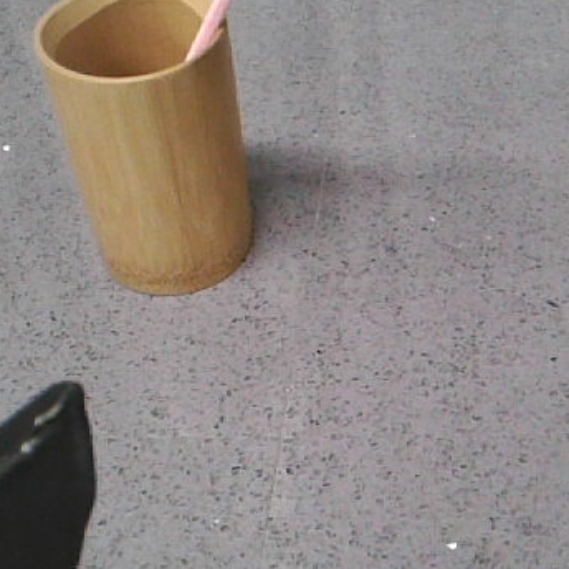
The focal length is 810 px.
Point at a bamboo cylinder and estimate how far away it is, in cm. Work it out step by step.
Location: (153, 126)
Edge pixels: (71, 161), (236, 109)
Apparent size = sqrt((236 - 71)**2 + (161 - 109)**2) = 173 px
Physical size ~ 7.4 cm
Distance from the camera = focal length * physical size / apparent size = 810 * 7.4 / 173 = 34.6 cm
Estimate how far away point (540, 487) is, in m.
0.327
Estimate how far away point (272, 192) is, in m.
0.452
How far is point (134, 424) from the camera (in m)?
0.347
